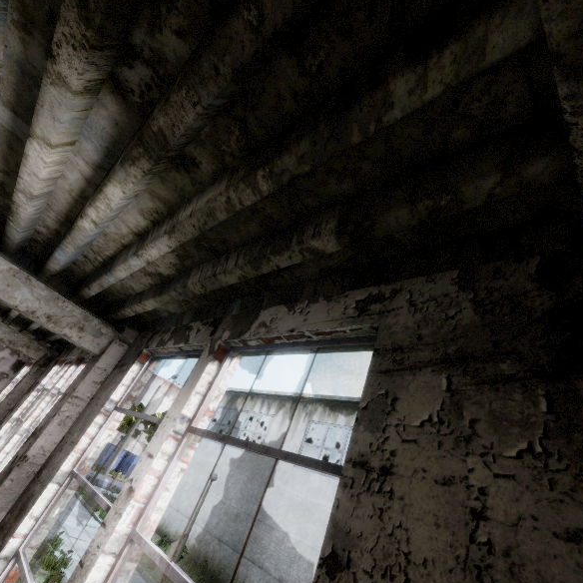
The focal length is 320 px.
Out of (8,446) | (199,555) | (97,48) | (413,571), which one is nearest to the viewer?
(413,571)

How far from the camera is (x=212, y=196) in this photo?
212cm

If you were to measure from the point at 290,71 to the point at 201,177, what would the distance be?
970mm

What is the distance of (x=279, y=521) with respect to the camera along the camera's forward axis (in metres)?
12.5

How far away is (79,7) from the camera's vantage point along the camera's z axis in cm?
145

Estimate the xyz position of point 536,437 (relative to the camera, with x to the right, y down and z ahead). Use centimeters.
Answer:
(84, 50, 108)

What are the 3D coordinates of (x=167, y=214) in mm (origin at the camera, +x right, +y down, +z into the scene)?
(-1028, -641, 2673)

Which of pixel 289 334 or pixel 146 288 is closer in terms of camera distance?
pixel 289 334

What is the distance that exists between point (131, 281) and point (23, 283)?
1.56m

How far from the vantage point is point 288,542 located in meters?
11.7

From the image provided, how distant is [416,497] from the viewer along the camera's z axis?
119cm

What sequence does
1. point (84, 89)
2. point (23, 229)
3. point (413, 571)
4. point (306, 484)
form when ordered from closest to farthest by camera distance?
point (413, 571), point (84, 89), point (23, 229), point (306, 484)

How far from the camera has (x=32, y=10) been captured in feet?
5.67

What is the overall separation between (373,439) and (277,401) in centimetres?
1657

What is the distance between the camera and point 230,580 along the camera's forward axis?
12169 mm

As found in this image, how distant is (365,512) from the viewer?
126 centimetres

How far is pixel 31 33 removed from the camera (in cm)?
184

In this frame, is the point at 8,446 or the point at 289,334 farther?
the point at 8,446

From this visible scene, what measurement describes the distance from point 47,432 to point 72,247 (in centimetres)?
255

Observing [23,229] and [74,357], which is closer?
[23,229]

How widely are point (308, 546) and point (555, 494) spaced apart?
1322 centimetres

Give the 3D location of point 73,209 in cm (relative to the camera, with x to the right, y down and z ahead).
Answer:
(-214, -81, 318)

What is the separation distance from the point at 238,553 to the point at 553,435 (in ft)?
51.6
